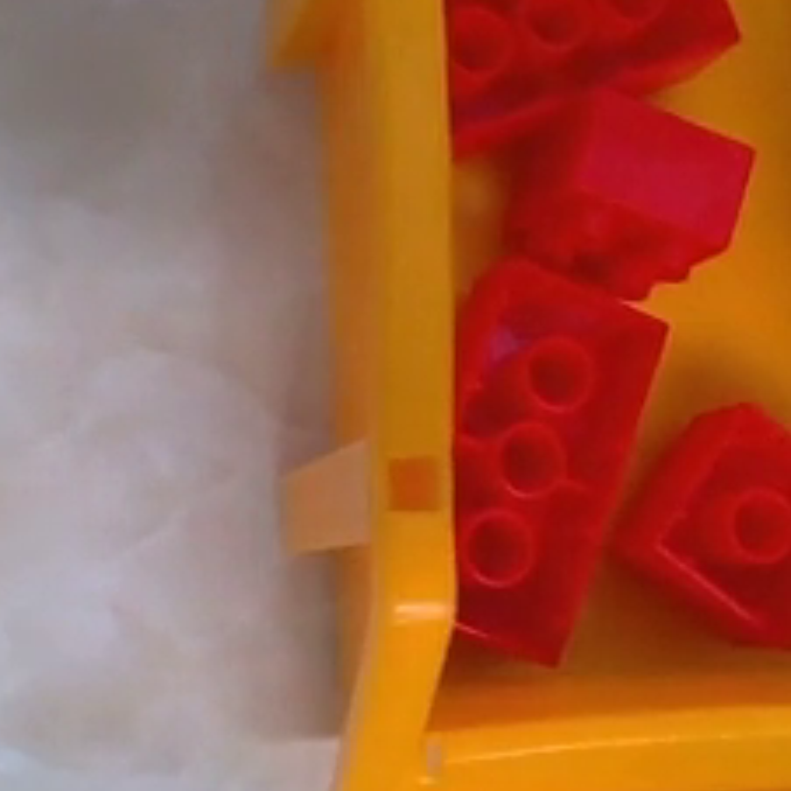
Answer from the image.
Suppose the fingers open to 2 cm. Is the small red lego at [631, 190] narrow enough to slip between them? Answer yes or no.
=> No.
In which direction, left or right, would the small red lego at [631, 190] need to slide to be horizontally centred in this wrist-camera image?
=> left
